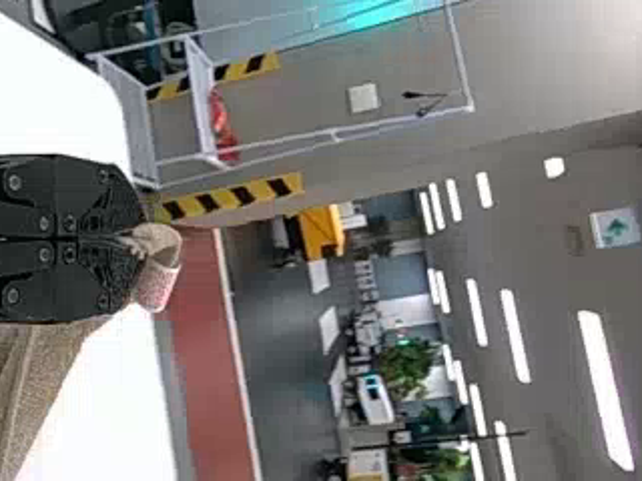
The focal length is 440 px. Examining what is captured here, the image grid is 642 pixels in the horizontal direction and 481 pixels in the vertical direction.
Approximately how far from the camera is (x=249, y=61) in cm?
213.7

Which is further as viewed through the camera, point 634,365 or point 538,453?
point 538,453

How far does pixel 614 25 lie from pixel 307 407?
440.2cm

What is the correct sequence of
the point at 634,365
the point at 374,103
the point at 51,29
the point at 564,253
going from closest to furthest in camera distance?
the point at 51,29 < the point at 374,103 < the point at 634,365 < the point at 564,253

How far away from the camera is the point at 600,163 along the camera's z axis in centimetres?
312.1

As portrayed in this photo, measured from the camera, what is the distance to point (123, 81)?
198.9 centimetres

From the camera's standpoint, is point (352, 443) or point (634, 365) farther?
point (352, 443)

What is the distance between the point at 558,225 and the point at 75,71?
4.297 meters

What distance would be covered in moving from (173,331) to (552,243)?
11.841 ft

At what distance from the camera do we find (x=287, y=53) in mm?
2119

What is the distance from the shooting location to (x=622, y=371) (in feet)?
11.101

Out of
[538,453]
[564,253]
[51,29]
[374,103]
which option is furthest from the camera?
[538,453]

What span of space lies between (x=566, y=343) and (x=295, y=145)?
3.752 m

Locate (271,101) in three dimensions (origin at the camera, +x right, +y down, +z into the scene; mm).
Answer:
(-245, -684, 2114)

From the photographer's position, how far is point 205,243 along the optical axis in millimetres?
2928

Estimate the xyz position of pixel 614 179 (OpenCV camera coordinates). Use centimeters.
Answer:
(193.8, -40.6, 299.2)

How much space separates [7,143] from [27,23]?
1.617 meters

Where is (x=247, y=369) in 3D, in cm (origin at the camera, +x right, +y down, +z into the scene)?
(-56.8, 99.5, 331.1)

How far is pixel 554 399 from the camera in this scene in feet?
16.702

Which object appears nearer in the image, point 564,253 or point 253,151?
point 253,151

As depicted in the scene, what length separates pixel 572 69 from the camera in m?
1.921

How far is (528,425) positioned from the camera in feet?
20.925

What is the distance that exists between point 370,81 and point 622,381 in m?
3.044
